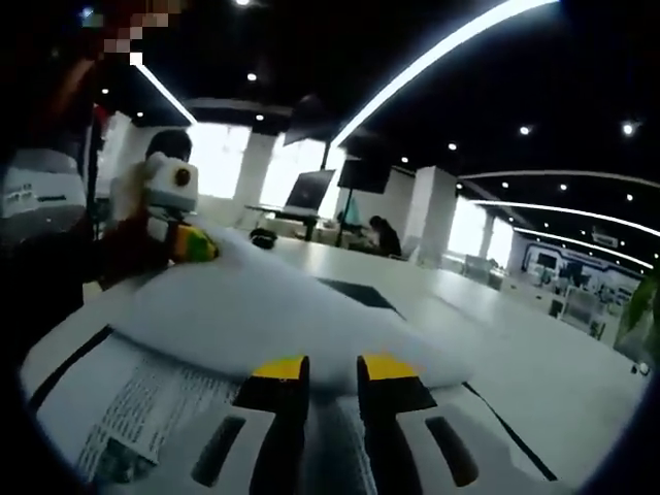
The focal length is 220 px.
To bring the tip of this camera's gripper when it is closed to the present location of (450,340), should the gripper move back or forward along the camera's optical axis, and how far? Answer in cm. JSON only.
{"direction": "forward", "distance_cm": 12.0}

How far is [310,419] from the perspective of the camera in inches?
3.93

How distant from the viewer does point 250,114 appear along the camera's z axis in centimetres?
369.5

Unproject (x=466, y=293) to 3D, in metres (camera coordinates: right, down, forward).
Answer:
(0.428, 0.129, 0.600)

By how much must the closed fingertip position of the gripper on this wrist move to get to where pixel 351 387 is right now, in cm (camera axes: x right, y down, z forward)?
(0.1, 4.0, 0.6)

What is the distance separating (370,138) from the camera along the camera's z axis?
13.124 feet

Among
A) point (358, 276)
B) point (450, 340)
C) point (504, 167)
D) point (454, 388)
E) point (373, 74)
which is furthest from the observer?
point (504, 167)

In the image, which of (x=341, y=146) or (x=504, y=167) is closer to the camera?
(x=504, y=167)

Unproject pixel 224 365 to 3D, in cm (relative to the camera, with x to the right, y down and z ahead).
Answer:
(-7.1, 7.3, 11.6)

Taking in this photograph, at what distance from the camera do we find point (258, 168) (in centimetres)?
429.7

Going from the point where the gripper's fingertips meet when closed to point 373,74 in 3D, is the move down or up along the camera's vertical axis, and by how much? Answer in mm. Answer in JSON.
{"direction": "up", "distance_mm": 2409}

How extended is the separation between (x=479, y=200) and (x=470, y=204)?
0.426 meters

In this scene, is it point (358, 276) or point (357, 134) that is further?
point (357, 134)

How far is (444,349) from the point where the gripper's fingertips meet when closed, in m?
0.168

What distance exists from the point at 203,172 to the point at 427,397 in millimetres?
5184

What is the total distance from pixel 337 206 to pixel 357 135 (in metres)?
1.596

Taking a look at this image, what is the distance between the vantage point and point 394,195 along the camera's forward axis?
4924mm

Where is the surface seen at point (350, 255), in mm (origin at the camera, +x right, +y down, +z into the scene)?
(61, 8, 800)

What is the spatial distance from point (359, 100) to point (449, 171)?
2.749 m

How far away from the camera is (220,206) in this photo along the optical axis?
421.3 cm

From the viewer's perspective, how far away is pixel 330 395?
12.5 cm

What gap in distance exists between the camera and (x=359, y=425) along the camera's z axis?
0.331 ft

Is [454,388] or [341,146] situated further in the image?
[341,146]

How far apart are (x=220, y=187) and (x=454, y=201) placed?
205.63 inches

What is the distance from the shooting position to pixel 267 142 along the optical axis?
4.231m

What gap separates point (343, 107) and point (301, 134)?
2749mm

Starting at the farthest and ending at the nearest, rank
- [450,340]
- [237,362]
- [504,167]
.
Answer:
[504,167] → [450,340] → [237,362]
